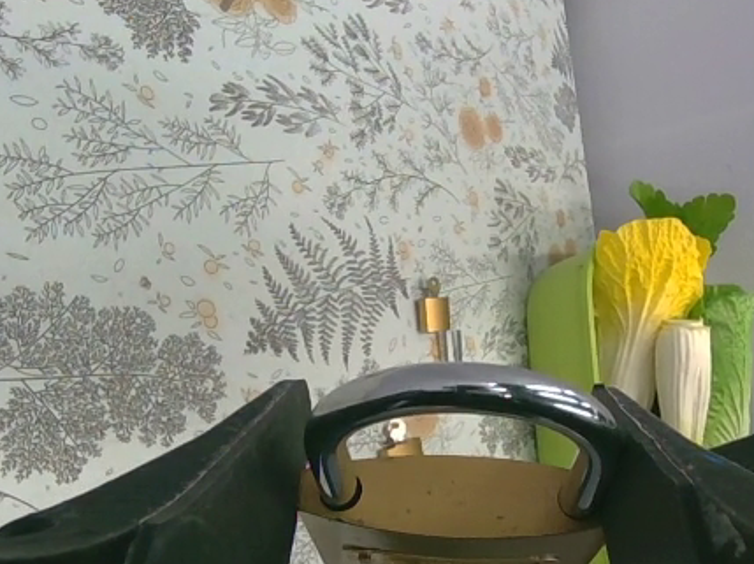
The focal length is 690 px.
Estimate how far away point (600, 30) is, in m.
0.842
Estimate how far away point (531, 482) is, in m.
0.149
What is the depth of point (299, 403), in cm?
13.9
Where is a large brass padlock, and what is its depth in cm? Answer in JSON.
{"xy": [422, 520], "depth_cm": 14.0}
